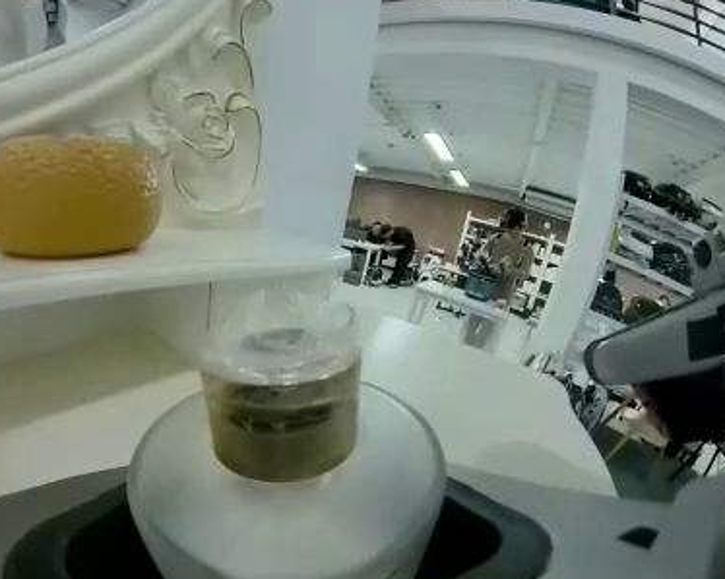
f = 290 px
Pixel <450, 459> nearer to the lens than pixel <485, 363>? (Y/N)

Y

I want to know how far pixel <274, 124> is from the camera. Don't use digits.

thirty-six centimetres

Is it more than 100 centimetres from the camera to pixel <301, 93>? (Y/N)

N

Say which is nearer to the lens: pixel <126, 86> or pixel <59, 266>.

pixel <59, 266>

I want to know how far pixel <47, 237> is from the camera. Don't use digits.

eight centimetres

Find the real distance, not the image one, between pixel <485, 363> and pixel <450, 459>. Don't use digits.

twenty-two centimetres

